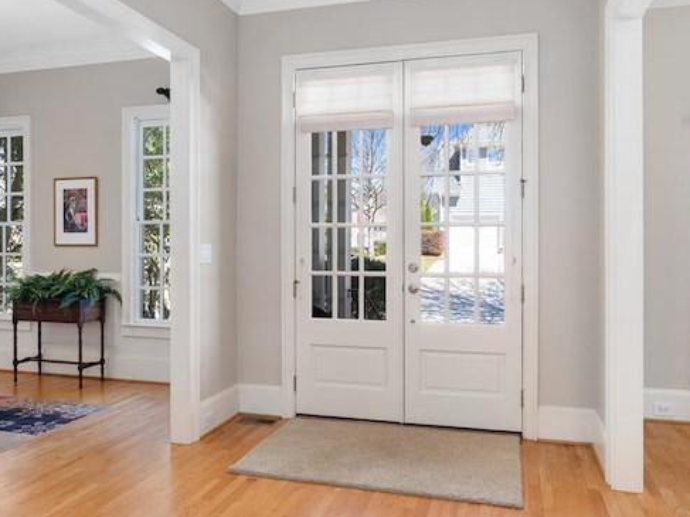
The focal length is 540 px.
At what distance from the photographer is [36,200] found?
534 cm

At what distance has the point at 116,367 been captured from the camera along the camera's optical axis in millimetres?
5104

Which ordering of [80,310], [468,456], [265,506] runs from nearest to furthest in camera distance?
[265,506] → [468,456] → [80,310]

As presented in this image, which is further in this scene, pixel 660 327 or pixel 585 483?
pixel 660 327

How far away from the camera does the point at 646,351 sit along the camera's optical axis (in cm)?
366

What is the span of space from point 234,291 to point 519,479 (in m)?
2.27

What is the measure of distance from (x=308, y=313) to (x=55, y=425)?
1.86 m

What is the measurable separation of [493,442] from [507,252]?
119 cm

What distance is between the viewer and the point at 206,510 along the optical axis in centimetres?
255

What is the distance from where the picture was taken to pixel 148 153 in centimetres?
506

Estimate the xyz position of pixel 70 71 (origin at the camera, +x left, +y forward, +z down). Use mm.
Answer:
(2587, 5172, -1767)

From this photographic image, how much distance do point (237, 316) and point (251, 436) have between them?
883mm

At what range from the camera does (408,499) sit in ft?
8.62

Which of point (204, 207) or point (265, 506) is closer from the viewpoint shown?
point (265, 506)

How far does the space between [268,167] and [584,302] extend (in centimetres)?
233

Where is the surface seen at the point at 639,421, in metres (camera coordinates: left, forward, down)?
(-1.49, 2.65, 0.82)

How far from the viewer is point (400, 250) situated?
365 cm

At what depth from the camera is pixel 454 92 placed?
3507 millimetres

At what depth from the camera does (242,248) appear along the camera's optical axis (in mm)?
3976

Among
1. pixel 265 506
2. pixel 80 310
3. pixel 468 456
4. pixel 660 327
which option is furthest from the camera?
pixel 80 310

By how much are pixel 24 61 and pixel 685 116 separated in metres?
5.76

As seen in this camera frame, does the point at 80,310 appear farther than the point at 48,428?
Yes

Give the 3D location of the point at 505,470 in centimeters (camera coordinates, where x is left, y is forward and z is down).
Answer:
(-86, 288, 114)
